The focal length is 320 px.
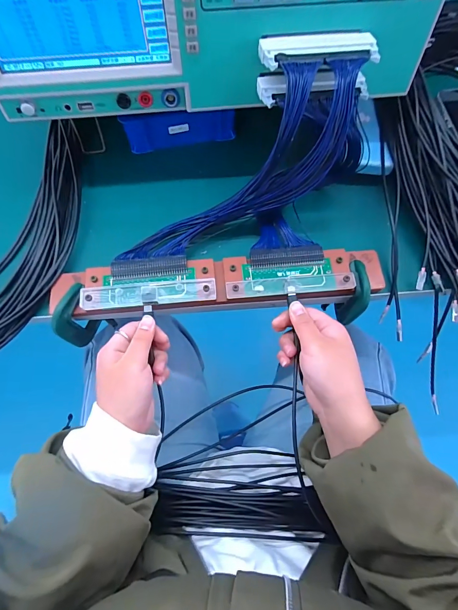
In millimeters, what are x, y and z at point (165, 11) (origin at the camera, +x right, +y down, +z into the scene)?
(-53, -246, 270)

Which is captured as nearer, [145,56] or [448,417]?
[145,56]

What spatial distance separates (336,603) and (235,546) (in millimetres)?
126

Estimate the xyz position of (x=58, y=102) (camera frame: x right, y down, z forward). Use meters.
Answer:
(-0.169, -0.200, 0.318)

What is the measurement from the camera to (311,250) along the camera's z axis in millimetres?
360

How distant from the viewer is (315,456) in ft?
1.077

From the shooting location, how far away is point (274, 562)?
0.297 meters

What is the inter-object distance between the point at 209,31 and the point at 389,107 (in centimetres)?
23.2

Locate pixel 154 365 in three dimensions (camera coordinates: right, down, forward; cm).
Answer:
(-7.7, 6.3, 33.5)

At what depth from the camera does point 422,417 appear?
138.2 centimetres

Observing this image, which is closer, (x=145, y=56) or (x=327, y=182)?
(x=145, y=56)

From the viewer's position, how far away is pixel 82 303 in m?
0.331

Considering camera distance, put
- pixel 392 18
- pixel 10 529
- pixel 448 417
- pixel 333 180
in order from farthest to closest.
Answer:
1. pixel 448 417
2. pixel 333 180
3. pixel 392 18
4. pixel 10 529

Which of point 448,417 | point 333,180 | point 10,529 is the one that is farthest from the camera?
point 448,417

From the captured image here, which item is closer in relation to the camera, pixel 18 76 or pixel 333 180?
pixel 18 76

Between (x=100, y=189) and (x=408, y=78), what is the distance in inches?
14.37

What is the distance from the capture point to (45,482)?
262mm

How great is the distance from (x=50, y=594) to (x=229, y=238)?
347 millimetres

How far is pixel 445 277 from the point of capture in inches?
14.20

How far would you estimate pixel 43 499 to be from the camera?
10.12 inches

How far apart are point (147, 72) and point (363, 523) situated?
0.440 m

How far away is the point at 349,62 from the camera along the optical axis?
0.899 feet
